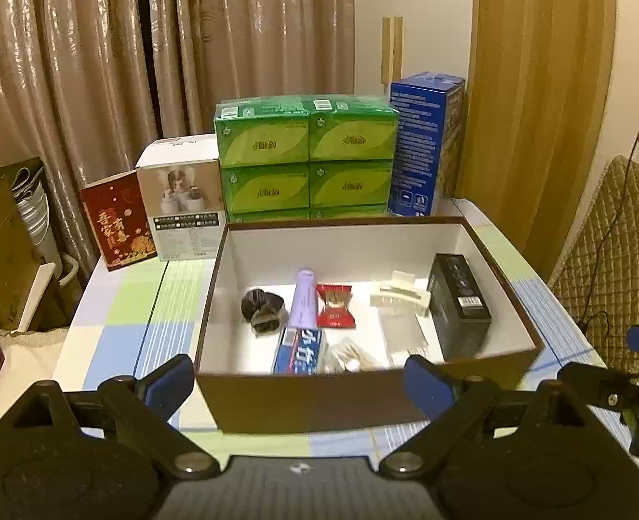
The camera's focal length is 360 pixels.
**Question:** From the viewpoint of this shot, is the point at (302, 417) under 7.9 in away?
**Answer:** No.

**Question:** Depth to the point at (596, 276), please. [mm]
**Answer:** About 762 mm.

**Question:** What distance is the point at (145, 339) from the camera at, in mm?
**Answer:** It's about 447 mm away.

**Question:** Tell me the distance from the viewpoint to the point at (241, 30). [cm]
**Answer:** 114 cm or so.

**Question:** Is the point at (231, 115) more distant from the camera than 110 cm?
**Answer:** No.

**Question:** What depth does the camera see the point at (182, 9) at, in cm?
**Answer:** Estimated at 102 cm.

